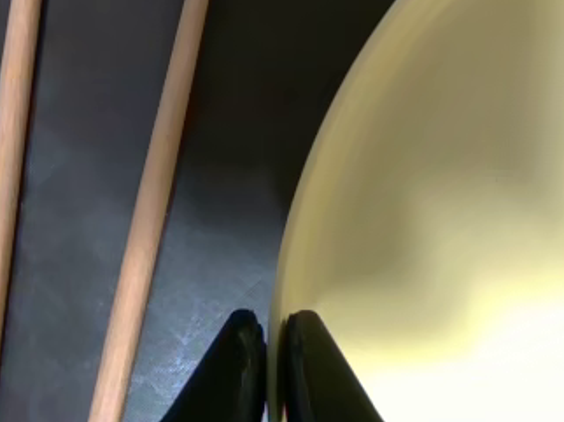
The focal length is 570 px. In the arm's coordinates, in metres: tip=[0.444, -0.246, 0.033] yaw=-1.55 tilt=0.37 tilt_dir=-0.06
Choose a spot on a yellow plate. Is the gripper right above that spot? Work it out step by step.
Yellow plate: at (550, 253)
Going straight down, the gripper lands at: (257, 283)
Error right in the picture ≈ 0.050 m
Error up in the picture ≈ 0.014 m
Picture right, in the arm's axes = (cos(yaw), sin(yaw)) = (cos(-1.55), sin(-1.55)) = (0.021, -1.000)
Picture up, in the arm's axes = (-sin(yaw), cos(yaw)) = (1.000, 0.021)
Move = error right * picture right + error up * picture up = 0.050 * (0.021, -1.000) + 0.014 * (1.000, 0.021) = (0.015, -0.050) m
Goal = tip + move = (0.444, -0.246) + (0.015, -0.050) = (0.459, -0.296) m
Distance to move = sqrt(0.015^2 + (-0.050)^2) = 0.052 m
Lined up (within 0.02 m)? 0.052 >= 0.02, so no
